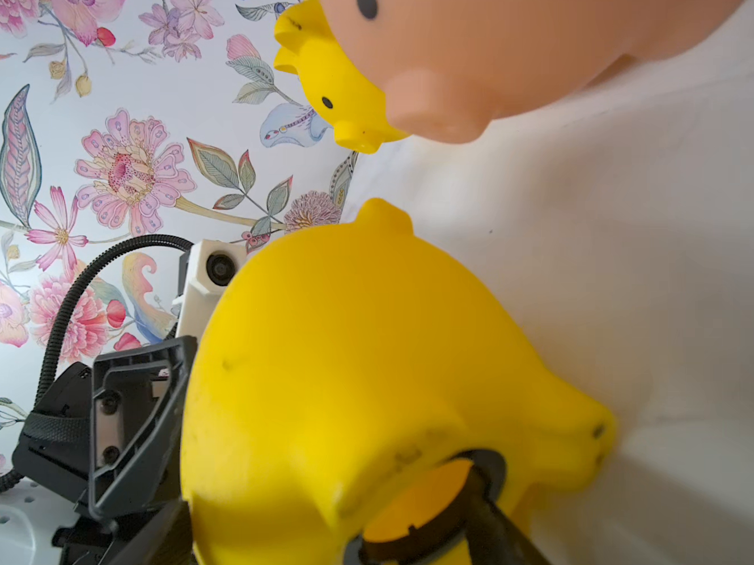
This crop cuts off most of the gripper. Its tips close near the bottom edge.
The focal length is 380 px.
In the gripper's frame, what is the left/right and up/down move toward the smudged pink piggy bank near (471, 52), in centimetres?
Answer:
3.2 right, then 9.8 up
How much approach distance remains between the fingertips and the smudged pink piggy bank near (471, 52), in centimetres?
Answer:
4.2
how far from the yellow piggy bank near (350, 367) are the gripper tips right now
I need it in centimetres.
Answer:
4.7
